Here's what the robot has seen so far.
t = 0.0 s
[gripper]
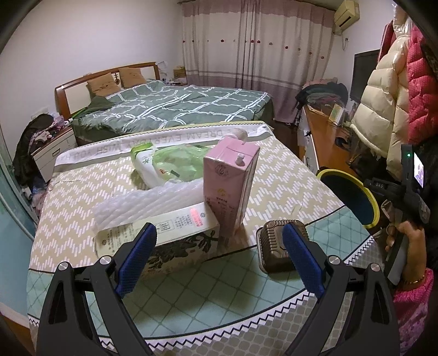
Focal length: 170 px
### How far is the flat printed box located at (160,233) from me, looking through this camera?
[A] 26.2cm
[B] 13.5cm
B

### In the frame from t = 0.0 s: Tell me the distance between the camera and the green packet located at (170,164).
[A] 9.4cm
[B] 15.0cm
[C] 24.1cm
C

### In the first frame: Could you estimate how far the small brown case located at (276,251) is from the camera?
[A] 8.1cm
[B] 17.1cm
B

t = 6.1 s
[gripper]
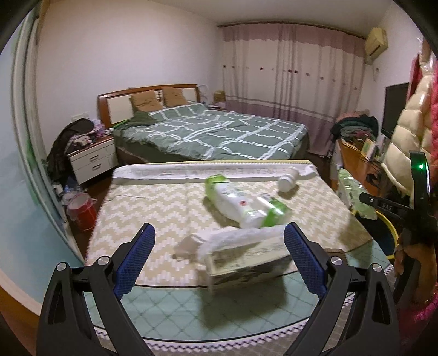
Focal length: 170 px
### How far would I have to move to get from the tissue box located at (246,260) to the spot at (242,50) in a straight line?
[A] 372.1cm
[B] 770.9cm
A

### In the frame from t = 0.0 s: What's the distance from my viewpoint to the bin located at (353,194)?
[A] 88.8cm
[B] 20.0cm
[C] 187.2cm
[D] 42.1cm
D

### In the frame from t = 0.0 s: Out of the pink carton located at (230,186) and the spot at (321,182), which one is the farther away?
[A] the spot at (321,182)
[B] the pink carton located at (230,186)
A

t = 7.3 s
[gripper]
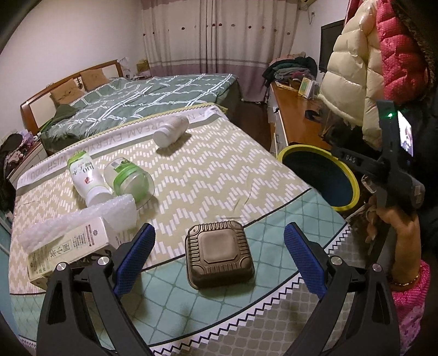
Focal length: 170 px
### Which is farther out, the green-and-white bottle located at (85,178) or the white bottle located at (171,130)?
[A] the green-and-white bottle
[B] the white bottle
B

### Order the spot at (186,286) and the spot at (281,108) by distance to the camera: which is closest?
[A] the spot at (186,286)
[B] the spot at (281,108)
A

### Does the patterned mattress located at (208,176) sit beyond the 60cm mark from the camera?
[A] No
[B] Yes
A

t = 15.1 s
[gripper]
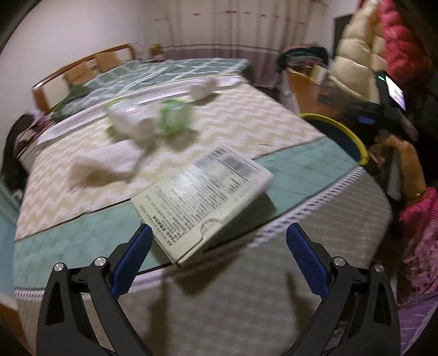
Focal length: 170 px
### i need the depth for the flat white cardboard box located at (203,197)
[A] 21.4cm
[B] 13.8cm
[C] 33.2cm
B

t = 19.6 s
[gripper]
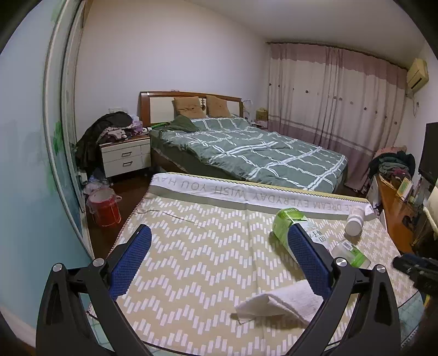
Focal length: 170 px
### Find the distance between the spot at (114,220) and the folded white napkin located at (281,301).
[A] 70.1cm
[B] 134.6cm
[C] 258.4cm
B

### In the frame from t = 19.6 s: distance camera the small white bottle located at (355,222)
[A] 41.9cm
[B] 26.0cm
B

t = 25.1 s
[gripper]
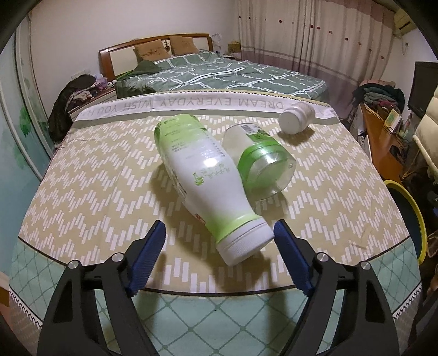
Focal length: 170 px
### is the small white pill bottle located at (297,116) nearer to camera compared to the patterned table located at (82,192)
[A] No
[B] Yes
A

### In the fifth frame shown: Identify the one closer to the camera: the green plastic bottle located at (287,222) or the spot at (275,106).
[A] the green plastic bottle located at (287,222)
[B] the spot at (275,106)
A

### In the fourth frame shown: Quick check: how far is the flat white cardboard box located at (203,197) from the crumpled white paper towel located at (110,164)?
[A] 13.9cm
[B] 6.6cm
A

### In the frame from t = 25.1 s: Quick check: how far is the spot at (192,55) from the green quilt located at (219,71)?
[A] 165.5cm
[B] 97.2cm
B

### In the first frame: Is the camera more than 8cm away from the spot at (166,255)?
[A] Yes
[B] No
A

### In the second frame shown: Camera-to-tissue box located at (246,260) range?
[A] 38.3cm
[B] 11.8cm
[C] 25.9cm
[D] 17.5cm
D

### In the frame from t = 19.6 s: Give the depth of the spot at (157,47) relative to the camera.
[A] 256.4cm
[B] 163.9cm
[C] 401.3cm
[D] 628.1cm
B

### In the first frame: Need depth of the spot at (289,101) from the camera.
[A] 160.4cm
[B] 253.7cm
B

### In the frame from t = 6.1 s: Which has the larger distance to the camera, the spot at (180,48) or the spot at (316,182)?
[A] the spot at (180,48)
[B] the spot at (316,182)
A

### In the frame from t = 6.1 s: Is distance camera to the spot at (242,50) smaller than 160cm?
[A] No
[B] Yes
A

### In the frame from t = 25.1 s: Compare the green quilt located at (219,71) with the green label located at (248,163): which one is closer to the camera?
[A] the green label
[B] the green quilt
A

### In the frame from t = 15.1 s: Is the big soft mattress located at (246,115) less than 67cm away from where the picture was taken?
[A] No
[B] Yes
B

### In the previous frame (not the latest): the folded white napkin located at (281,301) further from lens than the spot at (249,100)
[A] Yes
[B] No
B

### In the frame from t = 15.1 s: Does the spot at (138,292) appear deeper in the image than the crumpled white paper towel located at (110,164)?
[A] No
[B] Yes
A

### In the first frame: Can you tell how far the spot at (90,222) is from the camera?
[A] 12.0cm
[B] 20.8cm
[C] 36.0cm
B

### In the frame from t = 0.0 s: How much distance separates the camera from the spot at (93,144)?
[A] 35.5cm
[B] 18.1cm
A

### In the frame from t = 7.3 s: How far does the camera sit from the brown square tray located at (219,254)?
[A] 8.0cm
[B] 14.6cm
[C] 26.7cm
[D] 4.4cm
B

